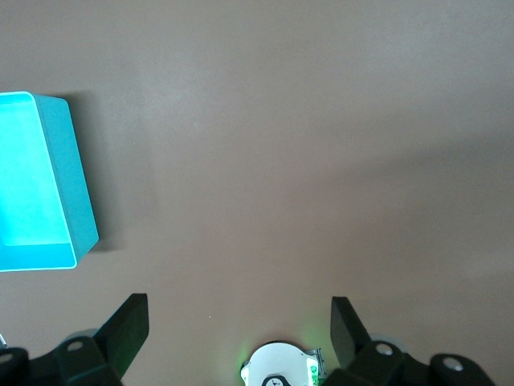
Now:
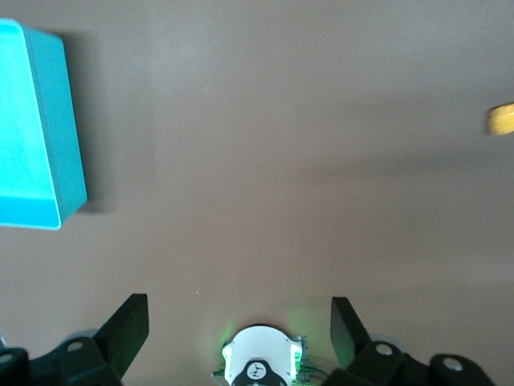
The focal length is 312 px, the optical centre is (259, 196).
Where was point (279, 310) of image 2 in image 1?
[290, 325]
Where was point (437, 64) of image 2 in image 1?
[398, 77]
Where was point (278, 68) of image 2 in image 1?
[257, 100]
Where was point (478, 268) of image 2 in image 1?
[475, 260]
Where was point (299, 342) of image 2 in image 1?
[314, 355]
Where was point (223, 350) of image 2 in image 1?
[242, 372]
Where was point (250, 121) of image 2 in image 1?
[238, 149]
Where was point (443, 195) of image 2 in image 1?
[428, 193]
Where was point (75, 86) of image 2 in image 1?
[81, 138]
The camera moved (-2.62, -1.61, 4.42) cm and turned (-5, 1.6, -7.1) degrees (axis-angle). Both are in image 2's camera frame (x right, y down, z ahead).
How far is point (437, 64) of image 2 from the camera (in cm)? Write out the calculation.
Same point in image 1: (398, 77)
Lens distortion: small
With the camera's turn undone = (398, 77) rotated by (5, -1.6, 7.1) degrees = (408, 65)
Parallax in x = 408 - 437 = -29 px
Pixels from centre = 408 - 259 = 149 px
Depth = (focal length * move right - pixels from centre * move ahead) / parallax = (312 * (-2.62) - 149 * 4.42) / (-29) = (-817.44 - 658.58) / (-29) = -1476.02 / (-29) = 50.9 cm
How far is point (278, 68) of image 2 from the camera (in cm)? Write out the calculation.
Same point in image 1: (257, 100)
Lens distortion: small
With the camera's turn undone = (257, 100) rotated by (5, -1.6, 7.1) degrees = (262, 69)
Parallax in x = 262 - 278 = -16 px
Pixels from centre = 262 - 259 = 3 px
Depth = (focal length * move right - pixels from centre * move ahead) / parallax = (312 * (-2.62) - 3 * 4.42) / (-16) = (-817.44 - 13.26) / (-16) = -830.7 / (-16) = 51.9 cm
